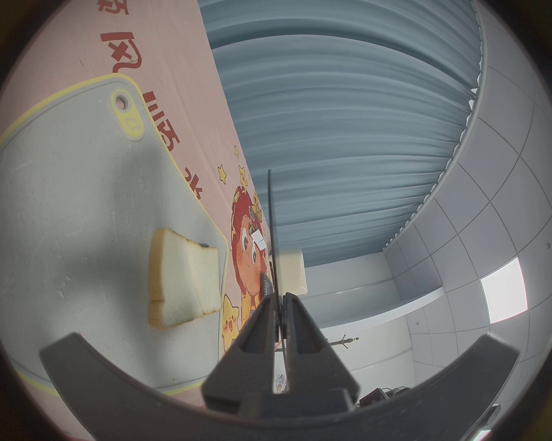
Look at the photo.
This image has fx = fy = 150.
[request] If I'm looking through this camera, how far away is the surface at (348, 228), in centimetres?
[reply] 191.2 cm
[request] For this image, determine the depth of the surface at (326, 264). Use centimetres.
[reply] 291.3 cm
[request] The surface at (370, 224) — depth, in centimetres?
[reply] 190.8 cm
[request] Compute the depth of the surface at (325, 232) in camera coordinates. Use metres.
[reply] 1.919 m
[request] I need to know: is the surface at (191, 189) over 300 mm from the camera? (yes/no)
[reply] no
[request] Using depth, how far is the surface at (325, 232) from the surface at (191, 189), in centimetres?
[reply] 191.9 cm
